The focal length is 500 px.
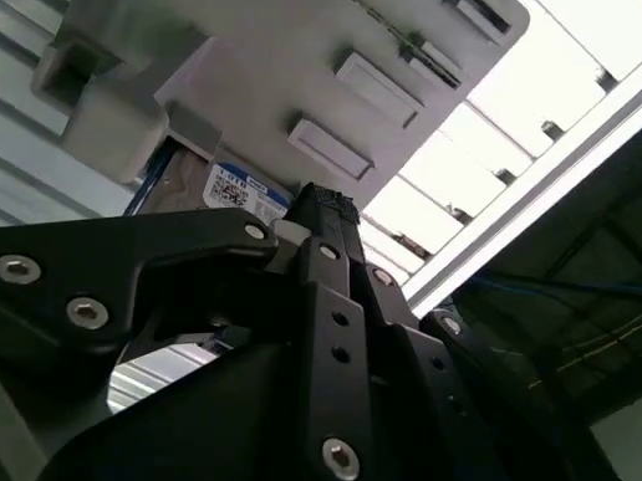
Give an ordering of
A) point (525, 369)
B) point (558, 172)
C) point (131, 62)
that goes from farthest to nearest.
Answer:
point (525, 369) → point (558, 172) → point (131, 62)

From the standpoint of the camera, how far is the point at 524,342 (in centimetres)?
152.9

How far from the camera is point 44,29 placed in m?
0.28

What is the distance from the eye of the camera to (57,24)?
0.28 metres

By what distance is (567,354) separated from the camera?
156.1cm

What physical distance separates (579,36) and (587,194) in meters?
1.10

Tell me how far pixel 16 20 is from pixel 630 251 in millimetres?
1416

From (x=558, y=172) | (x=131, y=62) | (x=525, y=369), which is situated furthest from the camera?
(x=525, y=369)

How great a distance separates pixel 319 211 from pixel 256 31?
0.17 metres

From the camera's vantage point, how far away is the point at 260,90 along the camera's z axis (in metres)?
0.30

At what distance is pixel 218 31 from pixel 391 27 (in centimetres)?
9.8

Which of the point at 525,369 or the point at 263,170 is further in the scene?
the point at 525,369

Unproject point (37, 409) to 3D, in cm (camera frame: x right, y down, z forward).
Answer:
(-3.8, 2.3, 6.4)

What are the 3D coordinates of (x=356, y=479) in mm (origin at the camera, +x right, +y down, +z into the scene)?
(4, 30, 62)

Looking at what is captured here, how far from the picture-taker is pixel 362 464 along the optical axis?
6.4 cm

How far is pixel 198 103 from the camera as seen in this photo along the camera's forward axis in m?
0.30

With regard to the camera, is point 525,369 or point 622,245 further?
point 525,369

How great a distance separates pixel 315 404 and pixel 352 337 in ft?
0.07

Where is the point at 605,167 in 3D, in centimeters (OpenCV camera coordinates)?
(68.8, -17.8, 123.3)

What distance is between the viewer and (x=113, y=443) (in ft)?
0.19

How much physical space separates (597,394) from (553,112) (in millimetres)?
1656

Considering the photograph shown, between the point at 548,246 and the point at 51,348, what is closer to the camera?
the point at 51,348

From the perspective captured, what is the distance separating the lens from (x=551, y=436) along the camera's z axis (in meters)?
0.10
